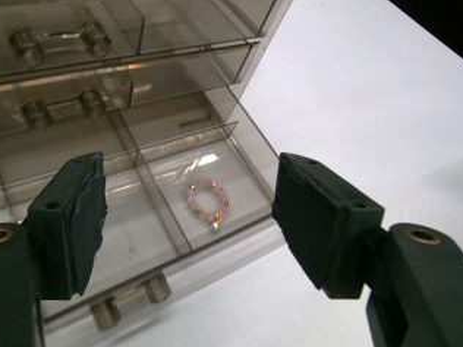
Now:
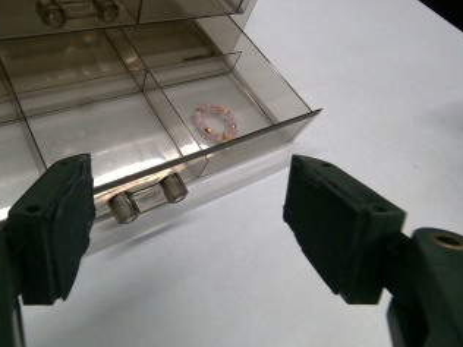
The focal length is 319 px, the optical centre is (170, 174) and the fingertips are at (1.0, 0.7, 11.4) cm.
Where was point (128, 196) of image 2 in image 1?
[110, 305]
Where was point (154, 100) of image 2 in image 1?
[145, 176]
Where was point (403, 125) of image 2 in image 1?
[408, 189]
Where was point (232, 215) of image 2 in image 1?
[219, 307]
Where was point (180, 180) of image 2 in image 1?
[165, 281]
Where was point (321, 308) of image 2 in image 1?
out of view
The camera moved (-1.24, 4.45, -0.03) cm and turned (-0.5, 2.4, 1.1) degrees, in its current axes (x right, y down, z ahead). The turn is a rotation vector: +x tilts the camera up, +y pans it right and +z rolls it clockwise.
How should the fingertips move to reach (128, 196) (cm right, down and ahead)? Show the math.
Same point in image 1: (110, 305)
Lens distortion: small
Corrected for the turn = (110, 305) rotated by (0.5, -2.4, -1.1) degrees = (99, 304)
Disparity in y = 304 − 196 = 108 px
Pixels from centre = 304 − 174 = 130 px
Depth = (focal length × move down − pixels from centre × move ahead) / disparity = (319 × 4.45 − 130 × (-0.03)) / 108 = (1419.55 − (-3.9)) / 108 = 1423.45 / 108 = 13.2 cm
Right of the camera = (x − centre x) × depth / focal length = (128 − 170) × 13.2 / 319 = -1.7 cm
Down from the camera = (y − centre y) × depth / focal length = (196 − 174) × 13.2 / 319 = 0.9 cm
Offset = (right, down, depth) − fingertips = (-1.7, 0.9, 13.2) − (1.0, 0.7, 11.4) = (-2.7, 0.2, 1.8) cm
Would the fingertips close on that exact spot? no
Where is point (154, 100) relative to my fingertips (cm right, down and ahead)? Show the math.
Same point in image 1: (145, 176)
Lens distortion: small
Corrected for the turn = (145, 176) rotated by (0.5, -2.4, -1.1) degrees = (132, 174)
Disparity in y = 174 − 100 = 74 px
Pixels from centre = 174 − 174 = 0 px
Depth = (focal length × move down − pixels from centre × move ahead) / disparity = (319 × 4.45 − 0 × (-0.03)) / 74 = (1419.55 − 0) / 74 = 1419.55 / 74 = 19.2 cm
Right of the camera = (x − centre x) × depth / focal length = (154 − 170) × 19.2 / 319 = -1.0 cm
Down from the camera = (y − centre y) × depth / focal length = (100 − 174) × 19.2 / 319 = -4.5 cm
Offset = (right, down, depth) − fingertips = (-1.0, -4.5, 19.2) − (1.0, 0.7, 11.4) = (-2.0, -5.2, 7.8) cm
Would the fingertips close on that exact spot? no
